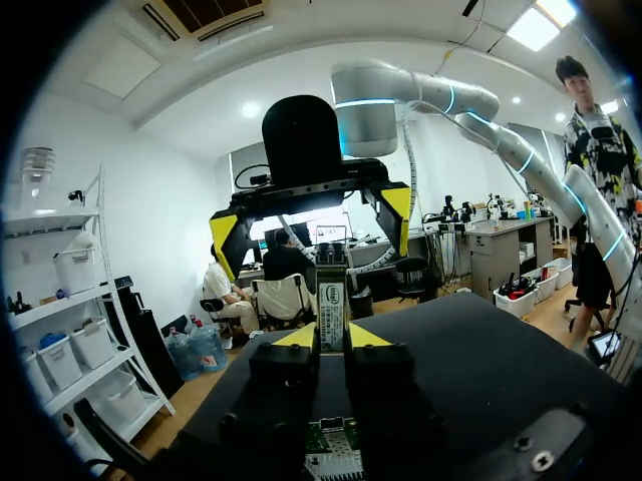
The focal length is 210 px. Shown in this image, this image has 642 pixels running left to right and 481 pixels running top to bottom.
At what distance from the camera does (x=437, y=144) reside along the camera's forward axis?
266.7 cm

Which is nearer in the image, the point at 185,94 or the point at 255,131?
the point at 185,94

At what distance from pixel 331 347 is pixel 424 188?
312.6 cm

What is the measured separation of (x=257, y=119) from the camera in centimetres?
220.6

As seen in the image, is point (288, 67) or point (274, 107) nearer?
point (274, 107)

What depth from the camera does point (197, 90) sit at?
1246 mm

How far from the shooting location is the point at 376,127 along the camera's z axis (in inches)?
10.79

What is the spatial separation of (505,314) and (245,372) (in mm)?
618

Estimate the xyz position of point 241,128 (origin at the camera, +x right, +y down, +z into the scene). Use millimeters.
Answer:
(-1183, -1538, 2303)

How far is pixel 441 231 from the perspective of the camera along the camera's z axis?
2.260 m

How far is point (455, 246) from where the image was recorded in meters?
2.293

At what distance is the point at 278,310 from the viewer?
1.677 metres

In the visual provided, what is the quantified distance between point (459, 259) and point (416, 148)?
171.1 cm

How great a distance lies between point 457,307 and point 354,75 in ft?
1.866

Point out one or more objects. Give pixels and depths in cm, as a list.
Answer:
- module (331, 306): 10.3 cm

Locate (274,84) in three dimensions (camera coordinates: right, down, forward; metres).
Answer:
(-0.567, -1.611, 1.613)

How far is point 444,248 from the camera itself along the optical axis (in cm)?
246.6
